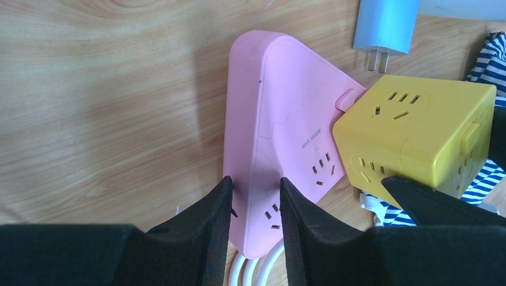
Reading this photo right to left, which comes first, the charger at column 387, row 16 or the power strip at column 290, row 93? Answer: The charger.
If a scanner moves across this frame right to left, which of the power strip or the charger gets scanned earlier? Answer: The charger.
